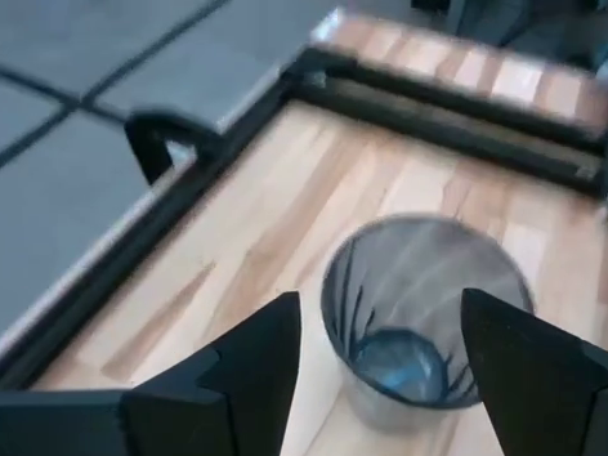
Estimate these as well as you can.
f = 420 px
### Based on the wrist camera, what up or down move of the end effector aligns it with the cup at column 421, row 321? In centimeters, please.
down by 8.7 cm

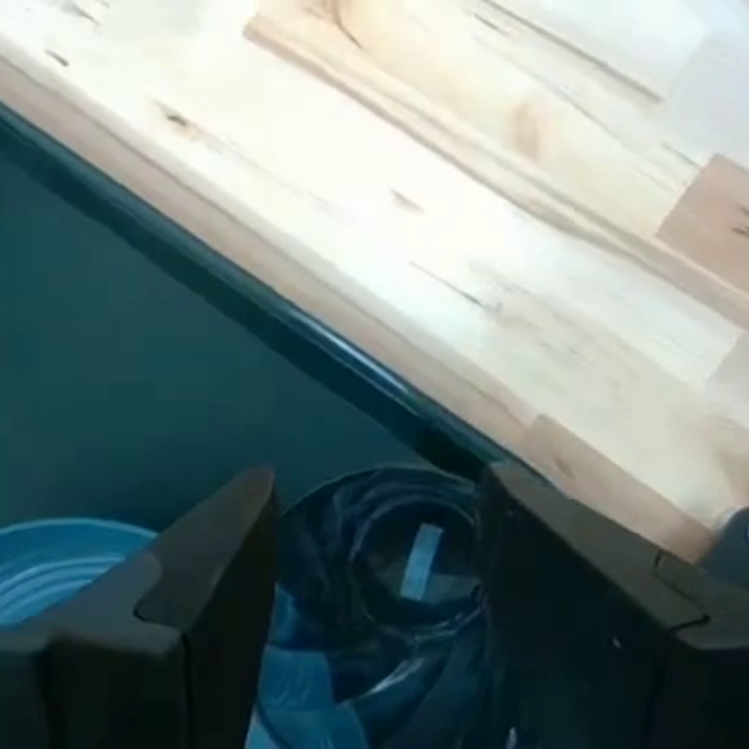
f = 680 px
### Based on the wrist camera, what up or down move of the end effector aligns it with the smoky cup at column 394, row 573? In centimeters, please.
down by 12.3 cm

